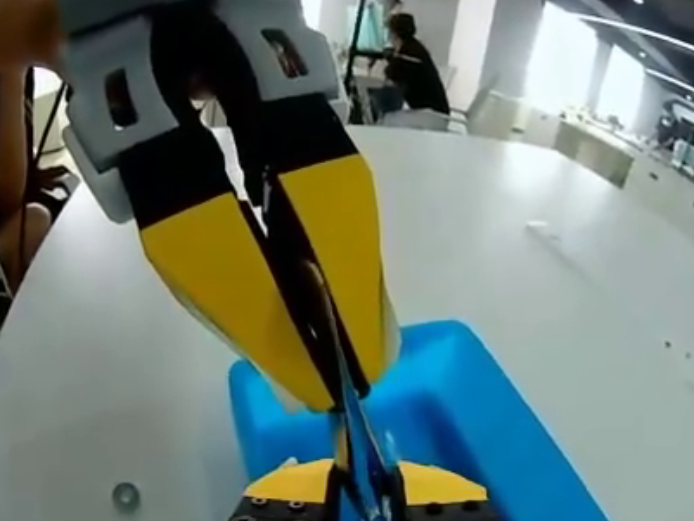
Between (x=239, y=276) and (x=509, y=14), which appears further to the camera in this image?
(x=509, y=14)

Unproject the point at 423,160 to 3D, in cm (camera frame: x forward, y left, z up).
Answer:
(59.8, -12.7, 17.3)

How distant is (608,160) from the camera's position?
2.19 metres

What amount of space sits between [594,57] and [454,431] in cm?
548.8

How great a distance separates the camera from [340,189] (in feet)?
0.25

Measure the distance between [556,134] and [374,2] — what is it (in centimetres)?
183.0

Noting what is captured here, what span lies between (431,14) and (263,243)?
444.0 cm

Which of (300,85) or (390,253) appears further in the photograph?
(390,253)

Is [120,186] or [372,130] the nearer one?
[120,186]

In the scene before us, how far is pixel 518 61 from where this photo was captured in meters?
3.40

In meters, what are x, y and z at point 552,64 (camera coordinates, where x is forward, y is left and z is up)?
(3.505, -2.438, 2.481)

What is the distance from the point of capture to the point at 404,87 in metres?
2.12

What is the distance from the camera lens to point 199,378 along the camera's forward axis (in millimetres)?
196

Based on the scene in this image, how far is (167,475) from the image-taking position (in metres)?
0.14

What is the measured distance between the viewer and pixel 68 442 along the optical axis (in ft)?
0.46

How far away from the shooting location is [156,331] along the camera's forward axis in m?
0.22

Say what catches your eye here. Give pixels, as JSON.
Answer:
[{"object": "thin tweezers", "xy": [345, 397]}]

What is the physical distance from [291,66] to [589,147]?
9.938 feet
